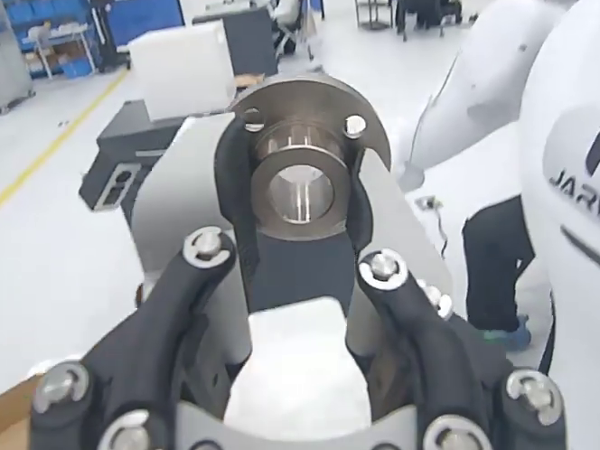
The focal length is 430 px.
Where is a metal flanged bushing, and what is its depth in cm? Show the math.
Position in the image: (308, 127)
Edge pixels: (302, 75), (331, 235)
Size in pixels = √((331 - 302)² + (235 - 75)²) = 163 px
Actual size ≈ 5.1 cm
Depth = focal length · actual size / size in pixels = 430 · 5.1 / 163 = 13.5 cm
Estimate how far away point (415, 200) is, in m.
2.38
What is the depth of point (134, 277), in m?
2.12
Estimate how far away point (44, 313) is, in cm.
196.6
